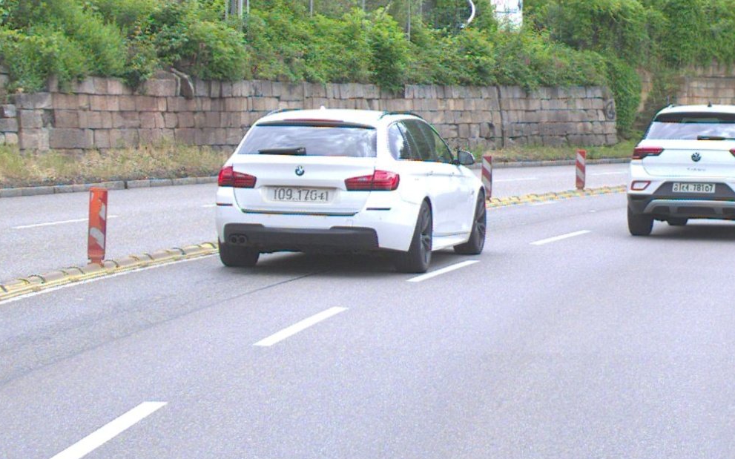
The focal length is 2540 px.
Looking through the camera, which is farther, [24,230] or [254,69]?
[254,69]

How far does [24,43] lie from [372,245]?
18.0 m

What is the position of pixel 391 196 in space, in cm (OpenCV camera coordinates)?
(21, -28, 2161)

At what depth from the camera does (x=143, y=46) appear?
1659 inches

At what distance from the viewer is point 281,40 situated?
47580 mm

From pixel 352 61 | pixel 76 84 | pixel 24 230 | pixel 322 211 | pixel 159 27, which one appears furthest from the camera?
pixel 352 61

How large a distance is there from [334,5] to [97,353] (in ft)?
119

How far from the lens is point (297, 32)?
160ft

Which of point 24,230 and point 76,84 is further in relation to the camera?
point 76,84

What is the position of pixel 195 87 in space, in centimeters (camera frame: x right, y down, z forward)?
(-295, -243, 4355)

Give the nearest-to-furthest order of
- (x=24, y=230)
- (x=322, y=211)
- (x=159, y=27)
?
(x=322, y=211), (x=24, y=230), (x=159, y=27)

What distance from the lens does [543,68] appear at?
5773 cm

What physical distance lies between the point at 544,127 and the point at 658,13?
314 inches

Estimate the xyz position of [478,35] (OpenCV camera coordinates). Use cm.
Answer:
(248, -431, 5671)

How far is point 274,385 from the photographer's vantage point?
1401cm

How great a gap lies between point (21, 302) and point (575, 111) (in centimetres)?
4105

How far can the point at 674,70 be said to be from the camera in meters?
65.8

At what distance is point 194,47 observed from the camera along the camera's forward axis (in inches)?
1736

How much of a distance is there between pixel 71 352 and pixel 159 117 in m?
26.8

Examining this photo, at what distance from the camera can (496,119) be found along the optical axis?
5561 cm

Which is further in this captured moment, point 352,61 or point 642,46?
point 642,46

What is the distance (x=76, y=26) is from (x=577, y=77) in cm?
2122

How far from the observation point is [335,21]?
164 feet
